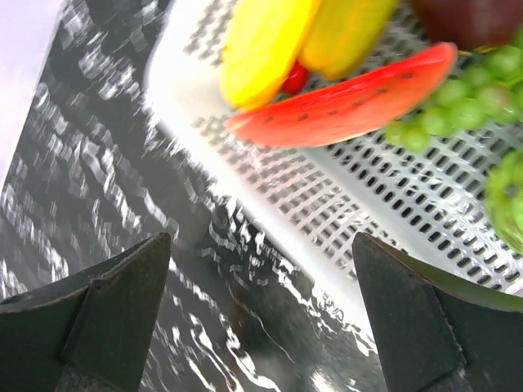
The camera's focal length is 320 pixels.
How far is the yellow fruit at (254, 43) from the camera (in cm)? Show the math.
True size: about 5.4 cm
Edge pixels: (226, 32), (294, 60)
Size in pixels = sqrt((294 - 226)^2 + (60 - 32)^2) = 74 px
Depth = focal length * true size / size in pixels = 320 * 5.4 / 74 = 23.4 cm
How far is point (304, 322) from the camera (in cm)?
32.9
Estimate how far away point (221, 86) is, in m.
0.269
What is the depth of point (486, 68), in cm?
20.4
